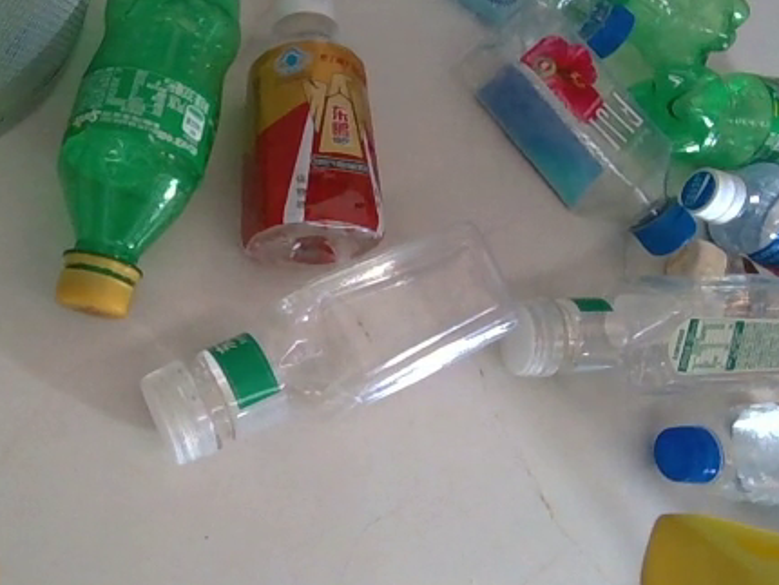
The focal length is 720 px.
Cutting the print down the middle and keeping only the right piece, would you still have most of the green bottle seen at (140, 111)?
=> no
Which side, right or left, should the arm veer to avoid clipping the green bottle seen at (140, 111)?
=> right
